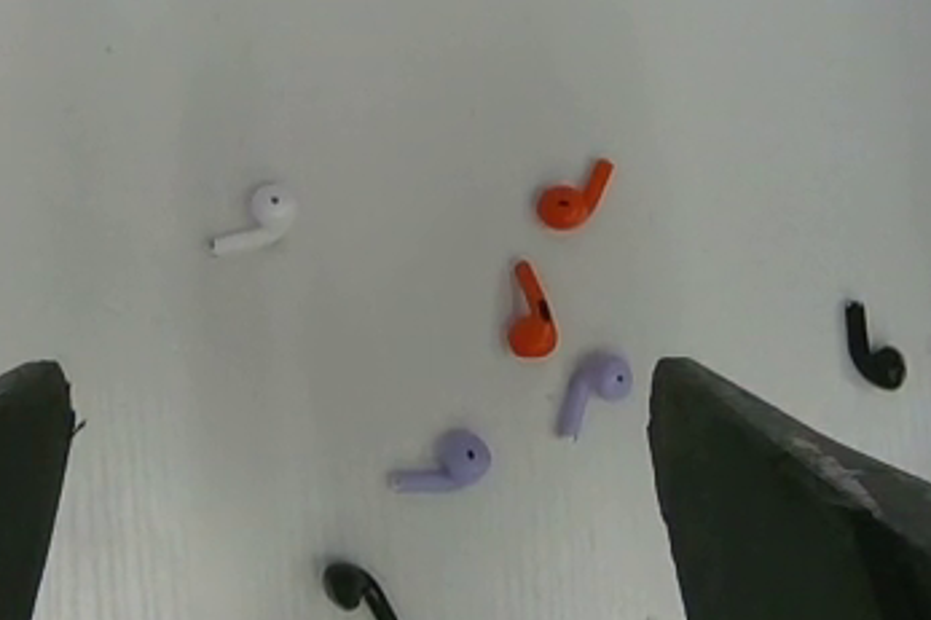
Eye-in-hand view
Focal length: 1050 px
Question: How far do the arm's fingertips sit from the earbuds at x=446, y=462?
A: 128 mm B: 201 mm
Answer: B: 201 mm

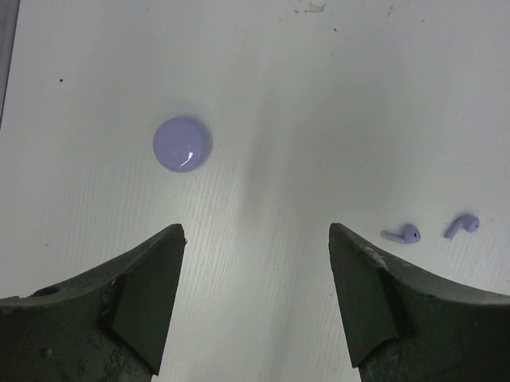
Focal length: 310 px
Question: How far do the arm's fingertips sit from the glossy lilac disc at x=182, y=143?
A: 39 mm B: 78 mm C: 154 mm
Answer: C: 154 mm

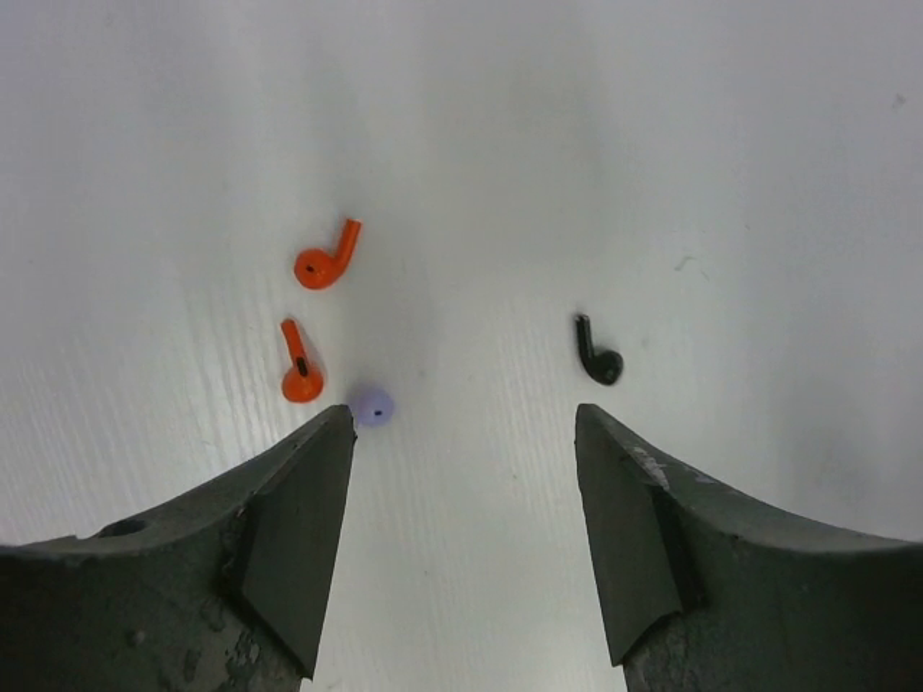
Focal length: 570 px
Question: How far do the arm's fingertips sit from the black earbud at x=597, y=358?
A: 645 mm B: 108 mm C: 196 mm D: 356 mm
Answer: B: 108 mm

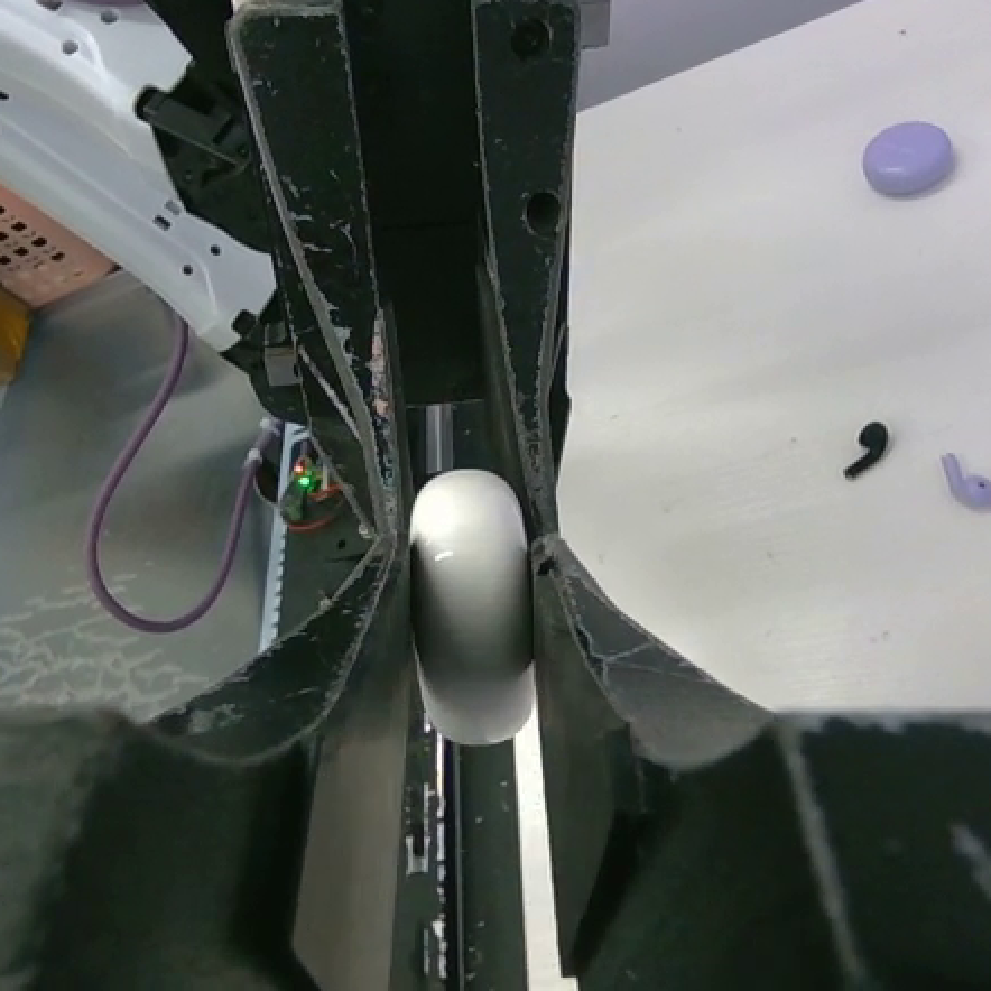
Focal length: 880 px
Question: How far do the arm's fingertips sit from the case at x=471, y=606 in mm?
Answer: 13 mm

